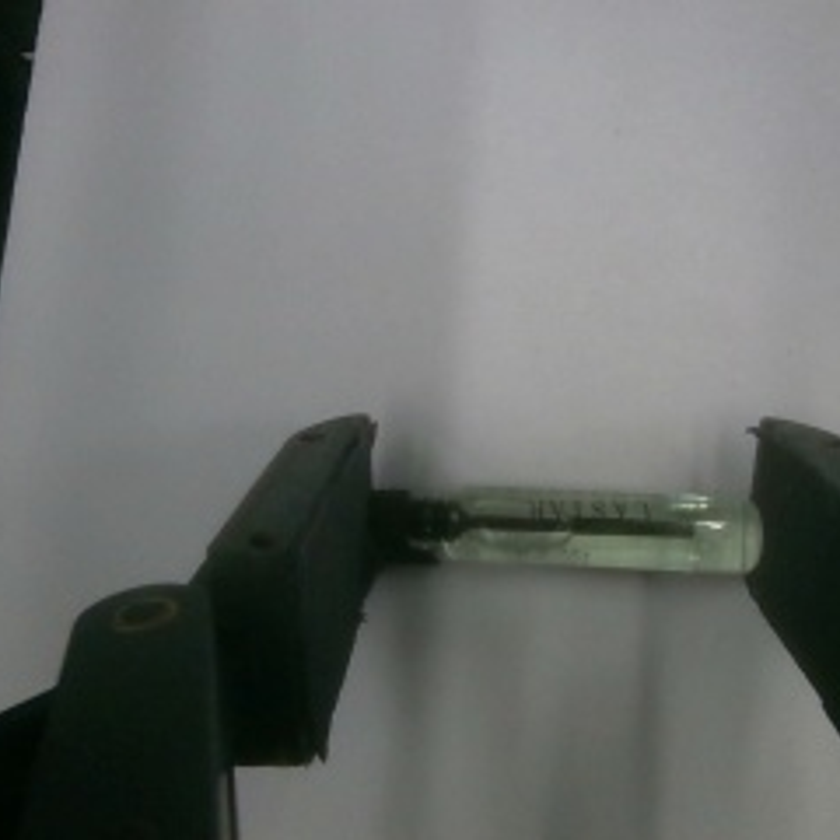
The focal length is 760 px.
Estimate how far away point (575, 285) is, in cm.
11.3
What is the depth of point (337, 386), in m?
0.11
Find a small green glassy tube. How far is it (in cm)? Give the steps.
Position in the image: (645, 533)
Opposite edges: (415, 524), (761, 536)
Size in the image = sqrt((761 - 415)^2 + (536 - 524)^2) = 346 px
Physical size: about 4.0 cm
Depth = focal length * physical size / size in the image = 760 * 4.0 / 346 = 8.8 cm
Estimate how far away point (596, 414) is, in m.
0.11
